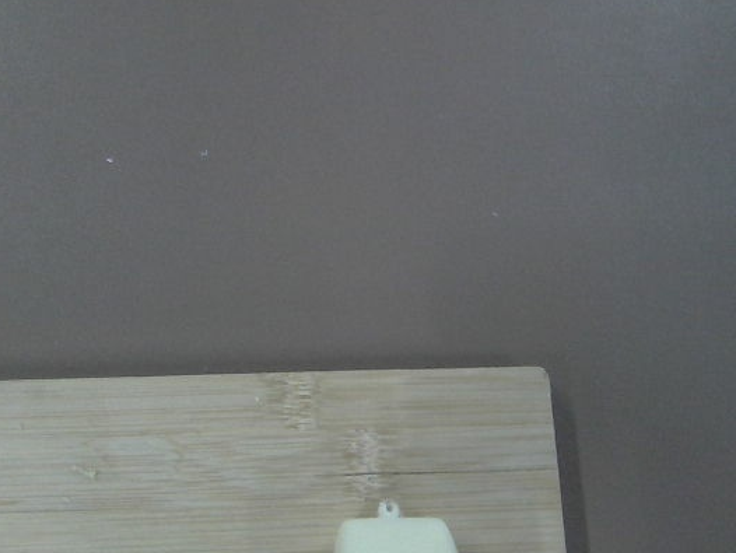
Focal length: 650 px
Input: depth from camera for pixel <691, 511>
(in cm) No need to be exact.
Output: 23
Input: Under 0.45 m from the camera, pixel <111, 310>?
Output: yep
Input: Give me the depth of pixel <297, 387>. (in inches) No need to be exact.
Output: 8
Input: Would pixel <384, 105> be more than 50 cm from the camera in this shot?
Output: nope
